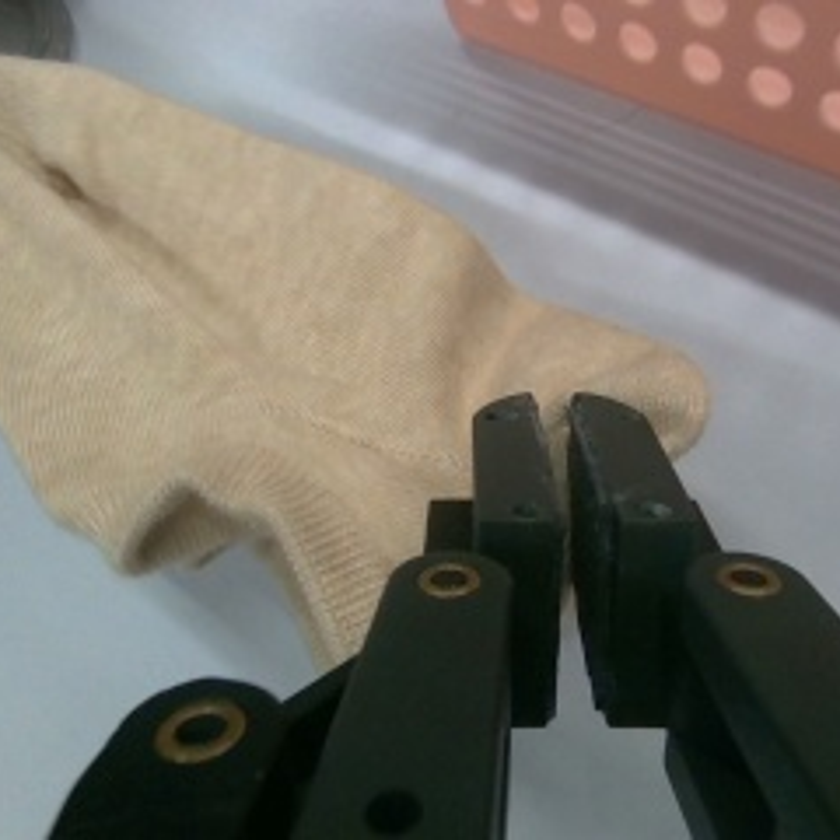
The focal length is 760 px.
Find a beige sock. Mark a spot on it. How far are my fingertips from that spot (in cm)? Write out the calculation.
Where the fingertips would meet: pixel (551, 464), depth ≈ 11.2 cm
Beige sock: pixel (239, 330), depth ≈ 13.0 cm
Forward = object depth - fingertip depth = 13.0 - 11.2 = 1.8 cm
Right of the fingertips ≈ -5.2 cm
Down from the fingertips ≈ -2.2 cm
Total distance = √(forward² + right² + down²) = √(1.8² + (-5.2)² + (-2.2)²) = 5.9 cm
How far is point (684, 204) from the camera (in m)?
0.17
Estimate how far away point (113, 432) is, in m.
0.11
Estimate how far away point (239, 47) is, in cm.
21.9
